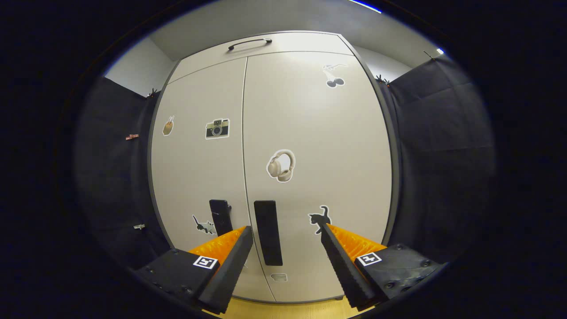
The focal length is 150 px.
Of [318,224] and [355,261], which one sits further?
[318,224]

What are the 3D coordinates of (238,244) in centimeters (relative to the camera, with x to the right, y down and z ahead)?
(-4.1, 8.4, 10.4)

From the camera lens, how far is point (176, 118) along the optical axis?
232 mm

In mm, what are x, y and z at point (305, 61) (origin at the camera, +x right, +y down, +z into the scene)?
(43, -234, 214)

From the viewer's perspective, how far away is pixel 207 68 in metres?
0.227

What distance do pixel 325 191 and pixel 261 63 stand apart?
0.306 m

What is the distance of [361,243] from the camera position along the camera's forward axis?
0.088 metres

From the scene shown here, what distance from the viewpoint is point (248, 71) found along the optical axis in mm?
221

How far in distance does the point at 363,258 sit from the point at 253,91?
0.956 ft

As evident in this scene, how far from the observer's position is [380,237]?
0.675ft

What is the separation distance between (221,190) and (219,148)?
8.1 centimetres

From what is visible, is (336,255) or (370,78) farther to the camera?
(370,78)

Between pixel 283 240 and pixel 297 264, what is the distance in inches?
3.22

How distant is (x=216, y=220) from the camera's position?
193 mm

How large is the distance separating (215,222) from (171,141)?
0.701ft

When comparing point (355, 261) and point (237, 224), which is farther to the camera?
point (237, 224)

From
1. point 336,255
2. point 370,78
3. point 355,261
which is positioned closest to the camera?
point 355,261

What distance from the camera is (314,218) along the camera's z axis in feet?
0.704

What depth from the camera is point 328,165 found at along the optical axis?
0.214m

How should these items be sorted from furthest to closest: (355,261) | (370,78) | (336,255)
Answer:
(370,78)
(336,255)
(355,261)

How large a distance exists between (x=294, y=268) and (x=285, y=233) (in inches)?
4.38

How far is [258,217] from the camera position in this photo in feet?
0.630

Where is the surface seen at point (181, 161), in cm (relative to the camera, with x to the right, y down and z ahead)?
(-20.7, -0.4, 23.0)
